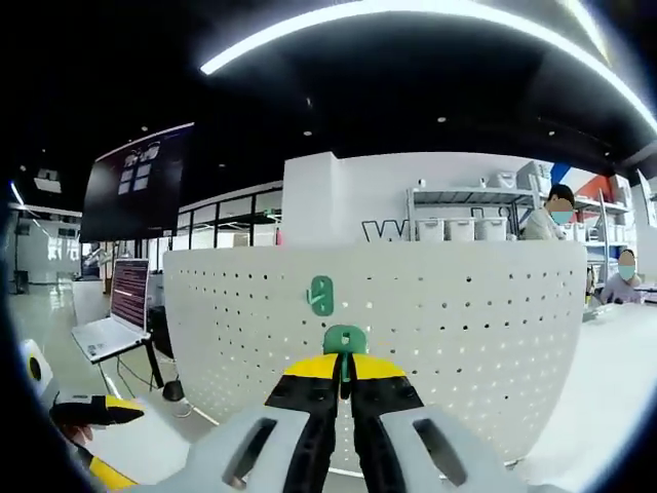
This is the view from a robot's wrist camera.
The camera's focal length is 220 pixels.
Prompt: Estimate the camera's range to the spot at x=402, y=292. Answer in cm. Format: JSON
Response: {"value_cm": 20.9}

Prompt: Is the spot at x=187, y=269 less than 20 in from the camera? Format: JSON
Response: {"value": true}

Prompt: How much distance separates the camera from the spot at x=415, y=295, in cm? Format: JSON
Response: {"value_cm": 20.5}

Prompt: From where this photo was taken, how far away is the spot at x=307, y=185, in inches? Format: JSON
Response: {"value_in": 110.0}

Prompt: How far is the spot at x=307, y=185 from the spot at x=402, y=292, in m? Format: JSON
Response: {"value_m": 2.794}

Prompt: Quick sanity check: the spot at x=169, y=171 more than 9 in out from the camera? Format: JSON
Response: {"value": true}

